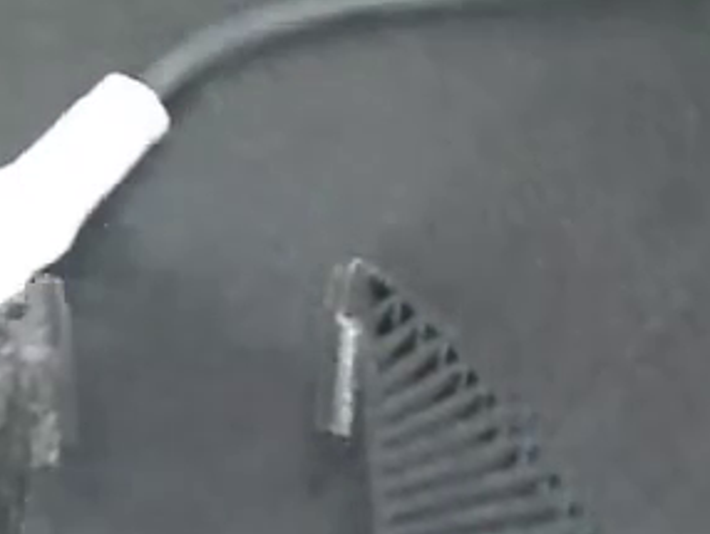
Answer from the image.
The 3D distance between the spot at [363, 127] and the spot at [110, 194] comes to 31 mm.
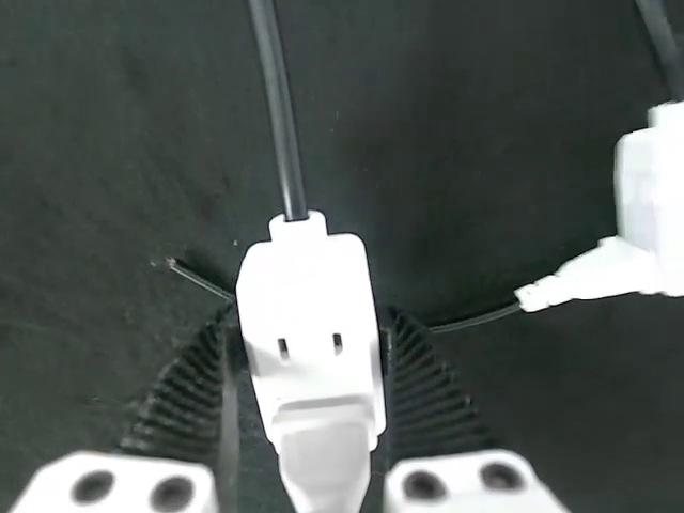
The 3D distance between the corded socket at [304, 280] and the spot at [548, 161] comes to 100 mm.
